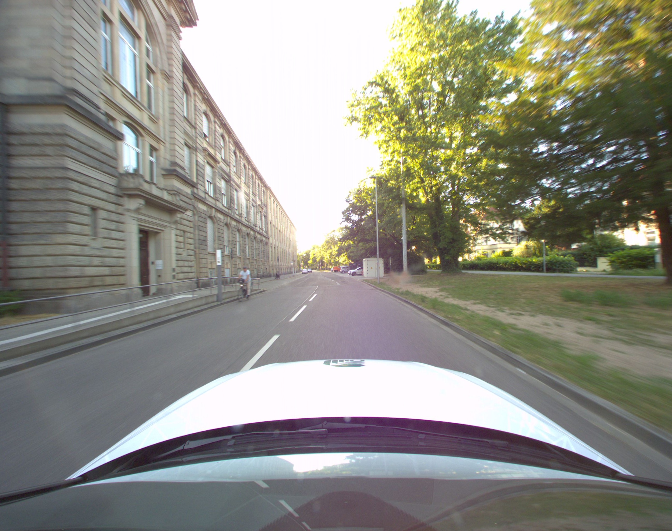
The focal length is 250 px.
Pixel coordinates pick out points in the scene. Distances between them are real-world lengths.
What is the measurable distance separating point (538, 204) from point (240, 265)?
2643cm

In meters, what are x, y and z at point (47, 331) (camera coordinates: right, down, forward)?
(-6.93, 1.57, 5.94)

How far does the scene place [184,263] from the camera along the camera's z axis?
14561 millimetres

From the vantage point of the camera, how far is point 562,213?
32.0 ft

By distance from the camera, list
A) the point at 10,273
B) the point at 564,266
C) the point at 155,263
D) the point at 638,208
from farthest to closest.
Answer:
the point at 564,266 > the point at 155,263 > the point at 10,273 > the point at 638,208

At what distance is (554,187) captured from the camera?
9662 millimetres

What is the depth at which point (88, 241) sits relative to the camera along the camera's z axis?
8564mm

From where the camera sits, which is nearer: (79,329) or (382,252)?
(79,329)

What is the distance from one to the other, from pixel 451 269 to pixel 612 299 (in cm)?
1533

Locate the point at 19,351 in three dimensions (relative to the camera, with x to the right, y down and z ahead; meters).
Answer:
(-5.85, 1.57, 4.57)

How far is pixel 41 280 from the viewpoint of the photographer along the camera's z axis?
26.0ft

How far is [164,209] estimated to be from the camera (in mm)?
12599

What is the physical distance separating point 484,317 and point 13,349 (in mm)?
9686

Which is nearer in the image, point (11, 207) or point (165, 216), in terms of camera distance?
point (11, 207)

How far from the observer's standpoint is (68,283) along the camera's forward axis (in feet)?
26.0

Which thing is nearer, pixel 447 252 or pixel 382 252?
pixel 447 252

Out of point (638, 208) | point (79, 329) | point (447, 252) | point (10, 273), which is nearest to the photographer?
point (79, 329)

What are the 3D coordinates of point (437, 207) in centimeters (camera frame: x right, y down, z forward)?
(824, -472, 2141)

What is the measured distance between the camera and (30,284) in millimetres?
7891

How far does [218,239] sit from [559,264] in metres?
31.4

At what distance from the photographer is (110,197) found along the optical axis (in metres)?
9.58

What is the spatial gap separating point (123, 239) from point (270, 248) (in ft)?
113

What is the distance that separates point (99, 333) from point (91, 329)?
0.29 meters
